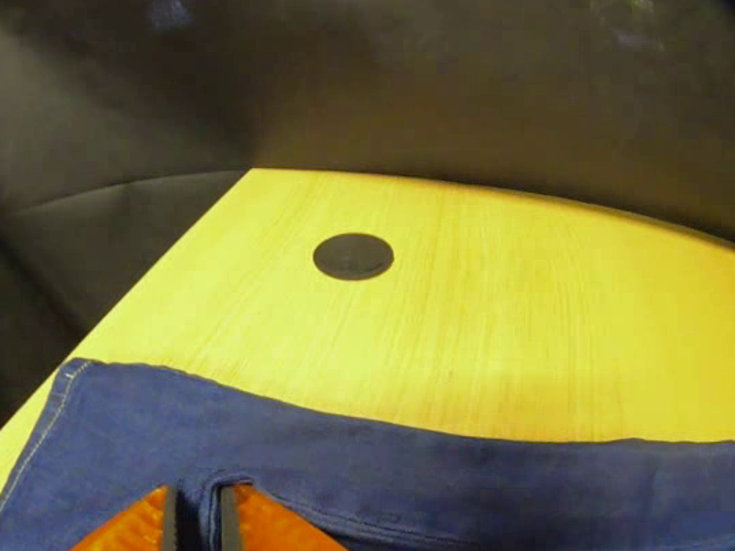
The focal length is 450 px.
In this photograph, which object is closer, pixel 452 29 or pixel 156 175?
pixel 452 29

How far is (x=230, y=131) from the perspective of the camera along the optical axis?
37.3cm

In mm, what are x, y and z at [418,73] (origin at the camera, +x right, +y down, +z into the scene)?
(53, -173, 308)

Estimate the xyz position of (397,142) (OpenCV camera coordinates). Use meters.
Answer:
(0.033, -0.126, 0.361)

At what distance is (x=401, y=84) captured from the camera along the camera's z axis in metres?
0.319

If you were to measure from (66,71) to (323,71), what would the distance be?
256 mm

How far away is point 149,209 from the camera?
429mm

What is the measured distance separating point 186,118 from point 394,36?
0.694 feet

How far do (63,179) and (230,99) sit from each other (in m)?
0.231

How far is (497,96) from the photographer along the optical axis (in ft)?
1.012

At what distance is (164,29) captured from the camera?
0.961 ft

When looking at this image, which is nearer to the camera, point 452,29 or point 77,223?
point 452,29

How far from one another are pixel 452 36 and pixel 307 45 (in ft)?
0.373

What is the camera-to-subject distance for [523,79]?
0.291 m

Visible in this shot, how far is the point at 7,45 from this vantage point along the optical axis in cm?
28.2

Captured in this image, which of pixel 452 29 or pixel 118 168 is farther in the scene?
pixel 118 168

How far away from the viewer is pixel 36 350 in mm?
479

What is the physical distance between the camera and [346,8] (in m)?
0.273

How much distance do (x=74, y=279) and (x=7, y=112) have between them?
0.883 feet

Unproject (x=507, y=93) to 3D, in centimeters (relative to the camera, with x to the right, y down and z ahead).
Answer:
(12.2, -15.5, 30.4)

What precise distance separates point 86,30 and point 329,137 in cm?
25.5
